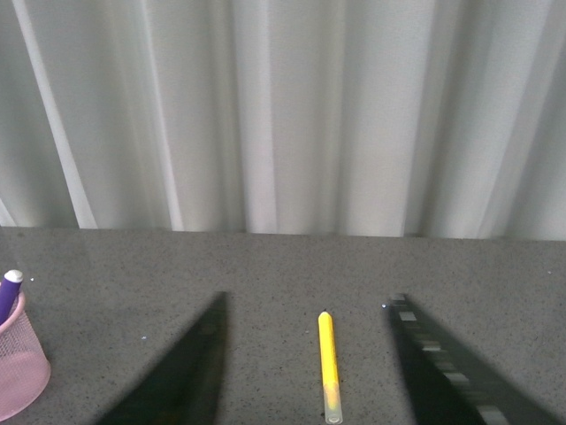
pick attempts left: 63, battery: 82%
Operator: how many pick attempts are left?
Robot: there are 63 pick attempts left.
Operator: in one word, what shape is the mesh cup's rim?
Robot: round
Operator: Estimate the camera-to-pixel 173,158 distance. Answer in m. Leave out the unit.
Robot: 0.561
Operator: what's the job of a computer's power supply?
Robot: turning wall power into usable dc power
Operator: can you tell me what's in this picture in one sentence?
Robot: a yellow marker-like stick lies on a dark grey surface between two blurry gripper fingers, with a pink mesh cup holding something purple at the left and a pale curtain behind.
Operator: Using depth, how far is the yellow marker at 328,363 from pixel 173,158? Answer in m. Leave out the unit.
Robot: 0.350
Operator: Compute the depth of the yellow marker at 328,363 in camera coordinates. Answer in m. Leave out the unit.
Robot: 0.387
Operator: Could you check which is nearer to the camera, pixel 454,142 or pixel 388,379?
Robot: pixel 388,379
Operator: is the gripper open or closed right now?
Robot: it's open, with a gap between its two fingers.
